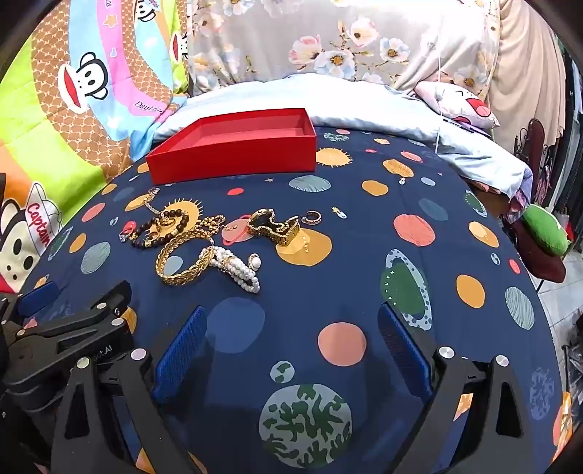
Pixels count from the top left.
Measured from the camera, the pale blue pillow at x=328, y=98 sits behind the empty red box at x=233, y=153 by 378 mm.
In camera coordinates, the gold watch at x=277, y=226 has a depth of 198 mm.
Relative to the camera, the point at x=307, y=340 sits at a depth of 132 mm.
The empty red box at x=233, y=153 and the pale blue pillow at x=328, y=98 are 569 mm apart.
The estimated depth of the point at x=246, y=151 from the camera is 261 mm.
